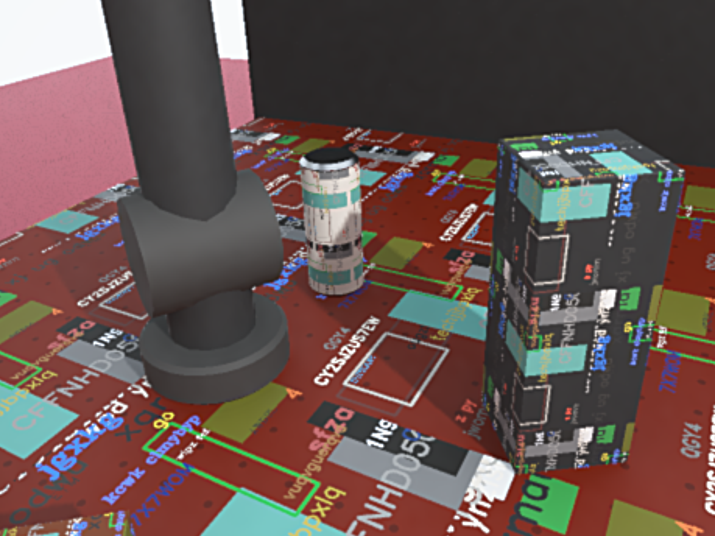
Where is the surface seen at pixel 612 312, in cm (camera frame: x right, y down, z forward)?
(14.3, 2.5, 38.0)

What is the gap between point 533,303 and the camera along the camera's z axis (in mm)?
370

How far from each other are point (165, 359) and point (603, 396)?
30.5 cm

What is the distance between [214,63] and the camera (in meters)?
0.43

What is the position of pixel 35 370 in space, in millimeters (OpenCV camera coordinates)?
(-271, 86, 543)

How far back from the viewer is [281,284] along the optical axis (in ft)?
2.14

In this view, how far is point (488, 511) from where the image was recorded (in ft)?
1.34

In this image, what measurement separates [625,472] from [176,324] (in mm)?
326

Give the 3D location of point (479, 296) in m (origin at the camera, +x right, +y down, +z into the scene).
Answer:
(0.112, 0.026, 0.622)

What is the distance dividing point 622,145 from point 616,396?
151mm

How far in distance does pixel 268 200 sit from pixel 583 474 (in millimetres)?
278

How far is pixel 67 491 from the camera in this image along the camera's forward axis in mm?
428

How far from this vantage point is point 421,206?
80.6 centimetres

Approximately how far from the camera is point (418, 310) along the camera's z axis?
0.60 metres

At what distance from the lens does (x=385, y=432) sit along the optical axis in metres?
0.47

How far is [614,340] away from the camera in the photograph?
390 millimetres
